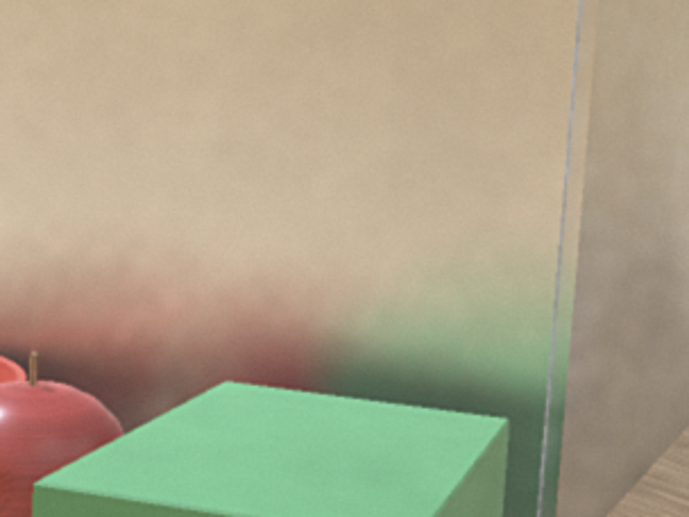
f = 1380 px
Please report the distance between the lens and the point at [10, 103].
54.9 centimetres
What is the Euclidean distance between the point at [10, 103] and the point at [264, 37]?
11.7 centimetres
Please tell me the depth of the point at [547, 418] as seen from the camera.
47.2 centimetres
How far away does the point at [372, 7] sit from the point where this was shot?
48.1 centimetres
